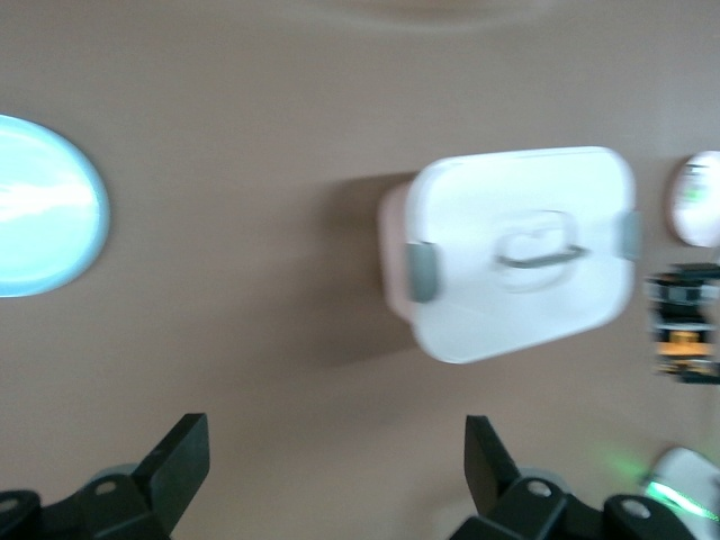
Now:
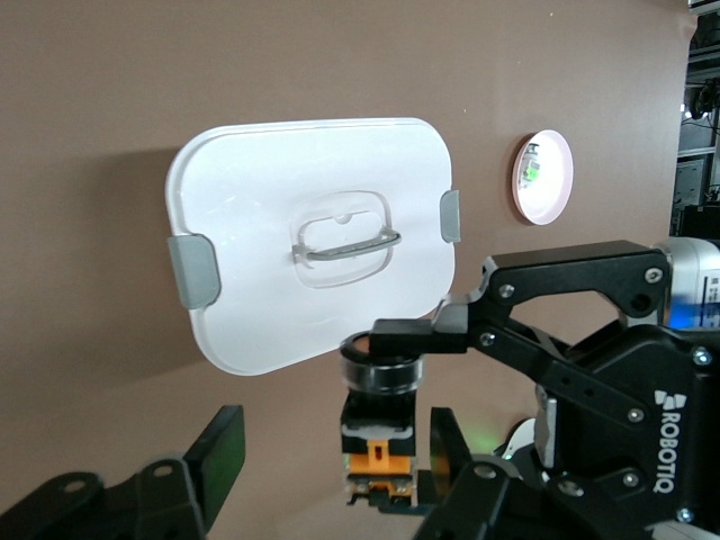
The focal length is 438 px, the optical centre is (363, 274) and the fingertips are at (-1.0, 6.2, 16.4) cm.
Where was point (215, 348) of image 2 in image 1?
[429, 337]
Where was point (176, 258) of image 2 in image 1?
[406, 261]
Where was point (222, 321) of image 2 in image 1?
[438, 314]
